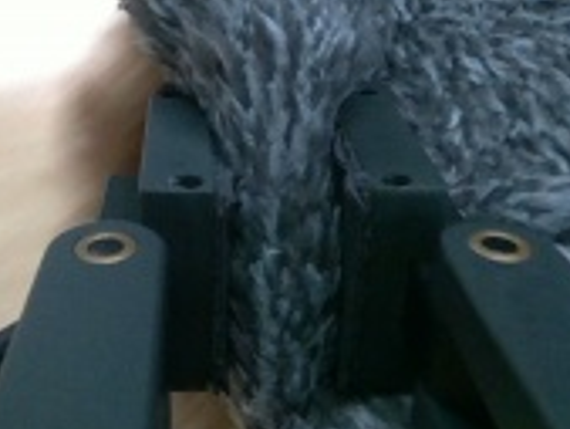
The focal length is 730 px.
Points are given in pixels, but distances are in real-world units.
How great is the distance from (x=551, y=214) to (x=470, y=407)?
0.174ft

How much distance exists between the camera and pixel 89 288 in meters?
0.069

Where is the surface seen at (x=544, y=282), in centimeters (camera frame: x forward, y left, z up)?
(7.4, -2.5, -0.6)

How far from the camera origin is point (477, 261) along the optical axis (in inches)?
3.00

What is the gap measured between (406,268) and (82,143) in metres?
0.176

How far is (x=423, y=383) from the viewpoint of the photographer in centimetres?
8.3

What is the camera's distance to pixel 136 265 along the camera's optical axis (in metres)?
0.073

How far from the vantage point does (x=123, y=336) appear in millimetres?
64

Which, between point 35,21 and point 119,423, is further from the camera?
point 35,21

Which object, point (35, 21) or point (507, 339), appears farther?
point (35, 21)

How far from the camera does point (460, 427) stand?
0.076 meters

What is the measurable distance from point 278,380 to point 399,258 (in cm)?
2.1

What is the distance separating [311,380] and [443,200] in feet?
0.087

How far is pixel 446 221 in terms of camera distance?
0.278 feet

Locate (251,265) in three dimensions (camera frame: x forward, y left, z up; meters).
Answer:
(0.091, 0.004, -0.006)

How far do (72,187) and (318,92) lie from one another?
15.0 centimetres

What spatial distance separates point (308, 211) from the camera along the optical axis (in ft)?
0.305

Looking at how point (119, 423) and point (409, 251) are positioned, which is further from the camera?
point (409, 251)

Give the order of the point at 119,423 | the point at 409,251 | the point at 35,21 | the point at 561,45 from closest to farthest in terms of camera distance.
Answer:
the point at 119,423 → the point at 409,251 → the point at 561,45 → the point at 35,21

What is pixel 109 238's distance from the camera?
77 millimetres

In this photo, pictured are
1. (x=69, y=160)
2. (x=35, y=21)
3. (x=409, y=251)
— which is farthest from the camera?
(x=35, y=21)

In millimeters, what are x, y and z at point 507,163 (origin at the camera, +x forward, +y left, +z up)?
(128, -37, 9)

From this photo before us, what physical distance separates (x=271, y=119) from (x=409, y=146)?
18 mm
